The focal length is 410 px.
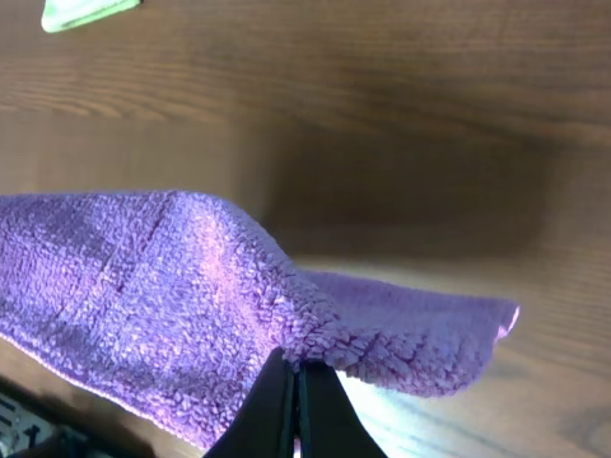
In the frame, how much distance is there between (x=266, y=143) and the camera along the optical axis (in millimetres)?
431

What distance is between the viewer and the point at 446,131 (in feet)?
1.192

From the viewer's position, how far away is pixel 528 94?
34.1 cm

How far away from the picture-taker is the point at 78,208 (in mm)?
201

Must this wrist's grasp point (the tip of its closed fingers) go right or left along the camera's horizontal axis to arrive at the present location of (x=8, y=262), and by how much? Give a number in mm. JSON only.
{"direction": "left", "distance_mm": 138}

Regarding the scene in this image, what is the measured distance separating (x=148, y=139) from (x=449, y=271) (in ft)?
1.224

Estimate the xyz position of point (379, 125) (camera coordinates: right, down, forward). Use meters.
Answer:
(0.069, -0.097, 0.386)

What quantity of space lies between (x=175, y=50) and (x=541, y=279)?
0.457 metres

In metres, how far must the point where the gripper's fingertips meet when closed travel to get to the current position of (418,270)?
0.287

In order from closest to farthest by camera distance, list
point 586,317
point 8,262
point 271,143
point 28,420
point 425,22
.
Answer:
point 8,262
point 586,317
point 425,22
point 271,143
point 28,420

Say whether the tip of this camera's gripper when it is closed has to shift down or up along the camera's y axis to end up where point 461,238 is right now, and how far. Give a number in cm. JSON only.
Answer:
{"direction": "up", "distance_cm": 2.6}

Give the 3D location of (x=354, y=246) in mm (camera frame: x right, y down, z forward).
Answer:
(45, 16, 386)

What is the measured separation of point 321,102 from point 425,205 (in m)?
0.146

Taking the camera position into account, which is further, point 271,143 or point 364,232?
point 271,143

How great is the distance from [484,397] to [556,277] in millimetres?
111

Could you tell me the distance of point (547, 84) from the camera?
0.336 metres

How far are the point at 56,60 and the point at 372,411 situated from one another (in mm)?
616

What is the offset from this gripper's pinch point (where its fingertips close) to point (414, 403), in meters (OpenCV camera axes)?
(0.096, 0.115, 0.260)

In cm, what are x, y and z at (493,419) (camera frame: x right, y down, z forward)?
(14.9, 15.1, 33.2)

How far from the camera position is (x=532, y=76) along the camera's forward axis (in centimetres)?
34.1

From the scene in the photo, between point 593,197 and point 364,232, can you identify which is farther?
point 364,232

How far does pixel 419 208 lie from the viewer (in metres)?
0.367

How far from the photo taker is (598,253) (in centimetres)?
31.4

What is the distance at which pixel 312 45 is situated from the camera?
16.56 inches

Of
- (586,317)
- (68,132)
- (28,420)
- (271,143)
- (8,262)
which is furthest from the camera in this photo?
(68,132)

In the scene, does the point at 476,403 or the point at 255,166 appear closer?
the point at 476,403

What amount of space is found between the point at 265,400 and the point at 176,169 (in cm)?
44.2
